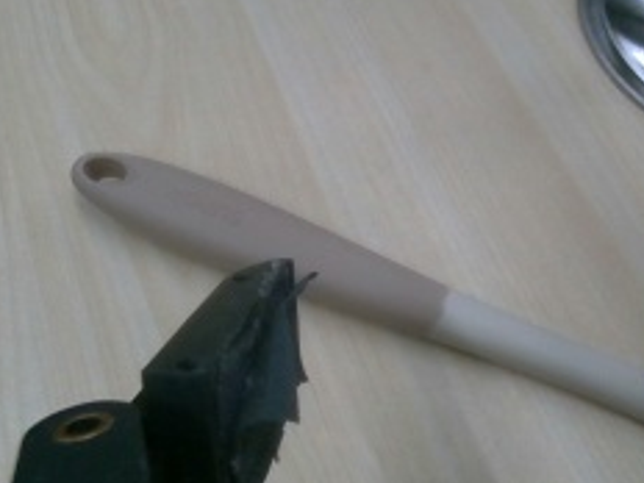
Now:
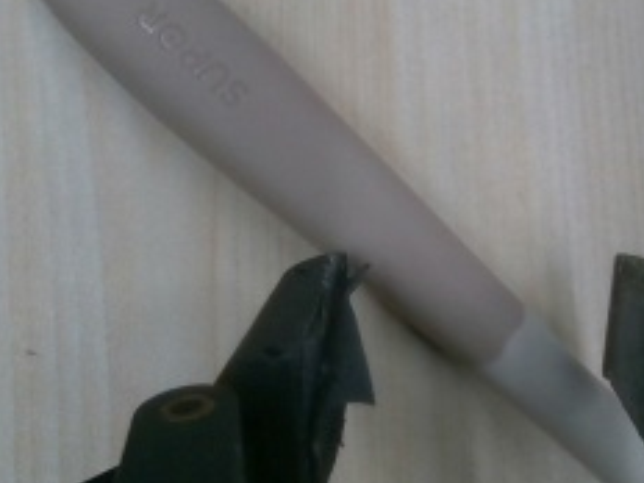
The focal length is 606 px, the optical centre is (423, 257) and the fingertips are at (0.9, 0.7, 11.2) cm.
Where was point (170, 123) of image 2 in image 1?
[199, 255]
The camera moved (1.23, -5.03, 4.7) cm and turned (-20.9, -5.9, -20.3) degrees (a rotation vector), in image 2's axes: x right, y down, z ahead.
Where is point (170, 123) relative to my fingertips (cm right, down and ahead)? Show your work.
In image 1: (199, 255)
Lens distortion: small
Without the rotation = (199, 255) rotated by (20.9, 5.9, 20.3) degrees = (306, -43)
Parallax in y = -43 - 123 = -166 px
Pixels from centre = -43 - 257 = -300 px
Depth = (focal length * move down - pixels from centre * move ahead) / parallax = (606 * (-5.03) - (-300) * 4.7) / (-166) = (-3048.18 - (-1410)) / (-166) = -1638.18 / (-166) = 9.9 cm
Right of the camera = (x - centre x) * depth / focal length = (170 - 423) * 9.9 / 606 = -4.1 cm
Down from the camera = (y - centre y) * depth / focal length = (123 - 257) * 9.9 / 606 = -2.2 cm
Offset = (right, down, depth) - fingertips = (-4.1, -2.2, 9.9) - (0.9, 0.7, 11.2) = (-5.0, -2.9, -1.3) cm
Between the fingers? no
